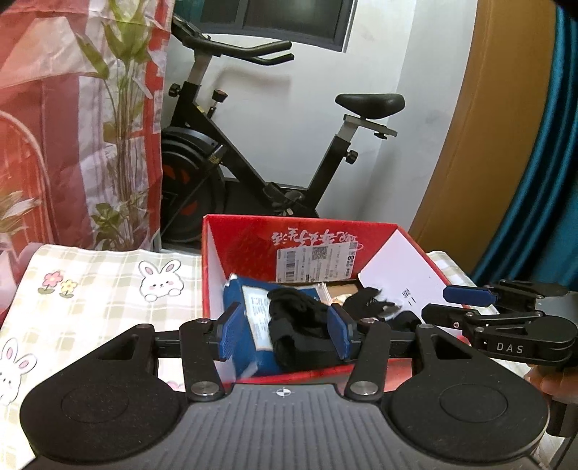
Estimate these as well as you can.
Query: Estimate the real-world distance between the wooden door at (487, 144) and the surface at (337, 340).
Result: 30.2 inches or so.
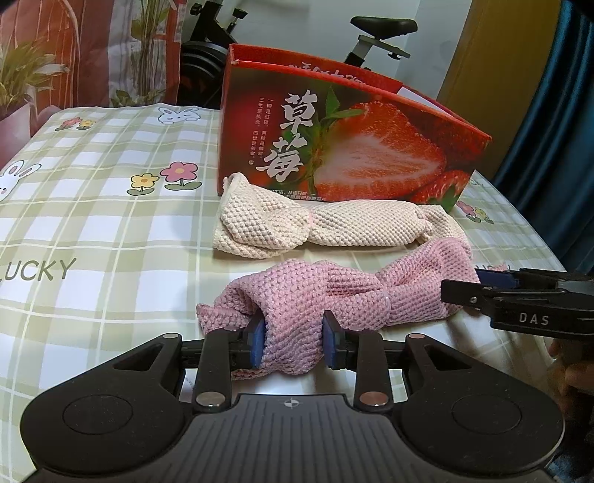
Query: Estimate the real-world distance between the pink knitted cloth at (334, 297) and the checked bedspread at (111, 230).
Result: 7.3 inches or so.
